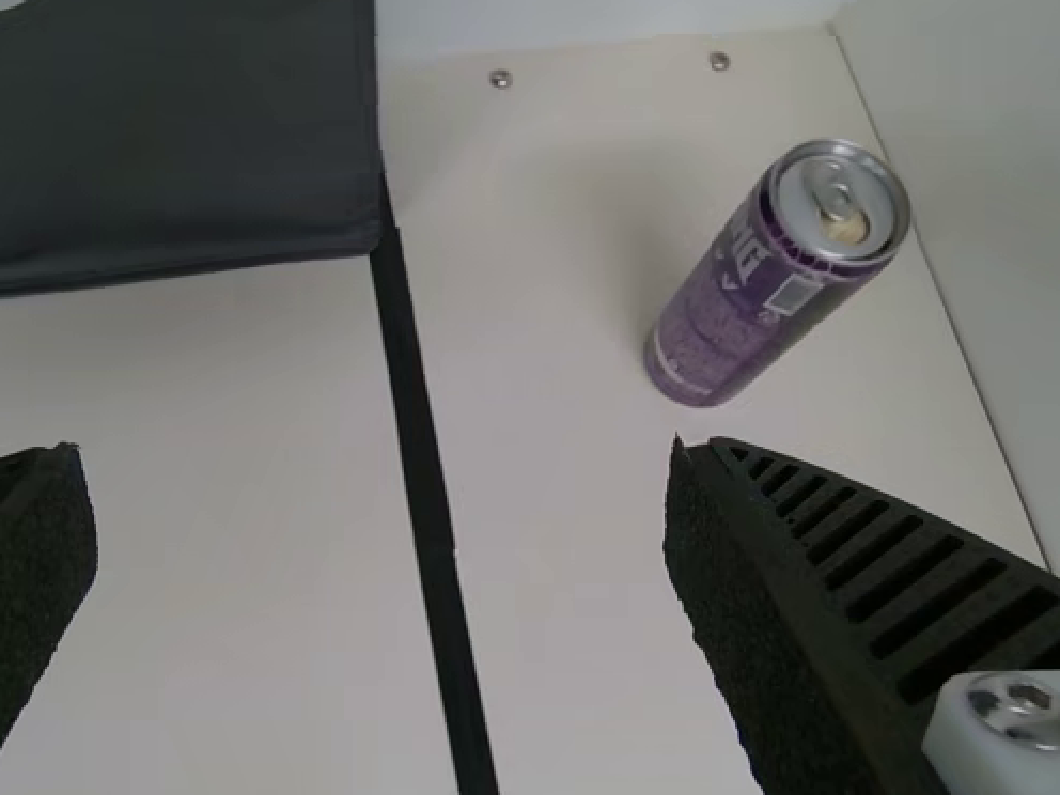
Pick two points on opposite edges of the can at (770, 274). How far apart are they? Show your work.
True size ≈ 5.3 cm
Edges: (724, 228), (818, 322)
Size in pixels = sqrt((818 - 724)^2 + (322 - 228)^2) = 133 px
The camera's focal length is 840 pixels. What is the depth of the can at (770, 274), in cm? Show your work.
Depth = focal length * true size / size in pixels = 840 * 5.3 / 133 = 33.5 cm
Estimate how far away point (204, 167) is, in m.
0.380
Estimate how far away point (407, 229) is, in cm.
46.5
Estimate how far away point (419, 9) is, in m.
0.471
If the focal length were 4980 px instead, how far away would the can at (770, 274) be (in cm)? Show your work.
Depth = focal length * true size / size in pixels = 4980 * 5.3 / 133 = 198.5 cm
